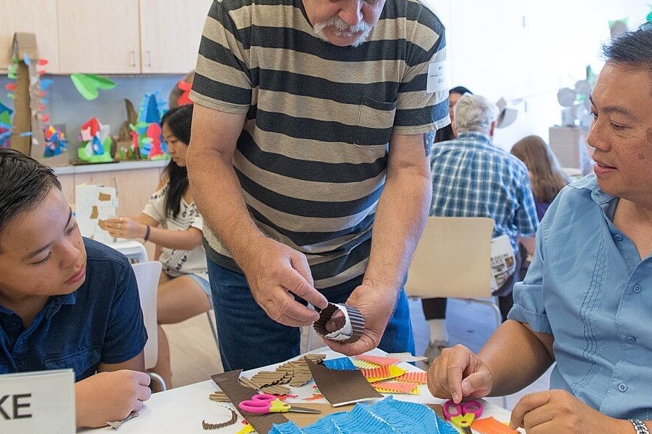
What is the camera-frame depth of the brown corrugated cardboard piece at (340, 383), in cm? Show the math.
Edge pixels: (312, 377), (382, 395)
Real size parallel to the image plane: about 12.2 cm
Size in the image = sqrt((382 - 312)^2 + (395 - 377)^2) = 72 px
Focal length: about 720 px
Distance from the camera = focal length * real size / size in the image = 720 * 12.2 / 72 = 122.0 cm
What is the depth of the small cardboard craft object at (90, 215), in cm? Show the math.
Edge pixels: (98, 184), (98, 241)
Real size parallel to the image plane: about 24.0 cm
Size in the image = 241 - 184 = 57 px
Distance from the camera = focal length * real size / size in the image = 720 * 24.0 / 57 = 303.2 cm
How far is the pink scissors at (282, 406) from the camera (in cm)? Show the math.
Edge pixels: (239, 409), (318, 409)
Real size parallel to the image plane: about 12.8 cm
Size in the image = 318 - 239 = 79 px
Distance from the camera = focal length * real size / size in the image = 720 * 12.8 / 79 = 116.7 cm
